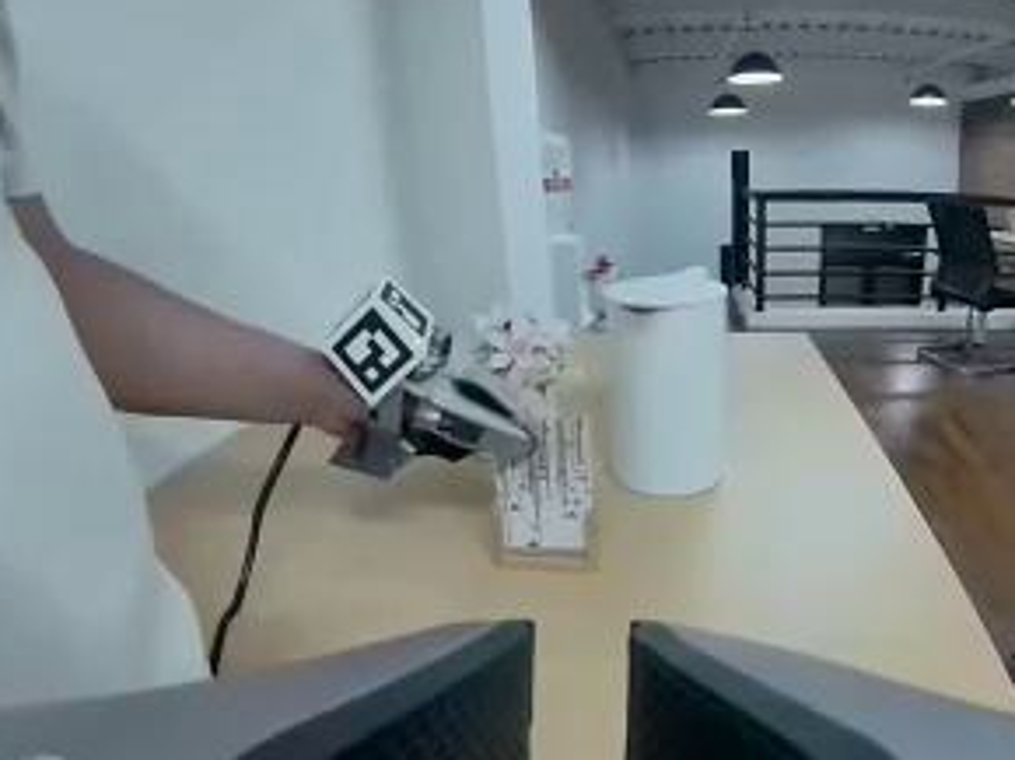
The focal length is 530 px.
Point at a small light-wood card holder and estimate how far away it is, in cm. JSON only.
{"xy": [544, 544], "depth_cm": 48.8}
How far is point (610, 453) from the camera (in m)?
0.626
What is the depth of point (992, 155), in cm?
475.1
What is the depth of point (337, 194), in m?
1.135
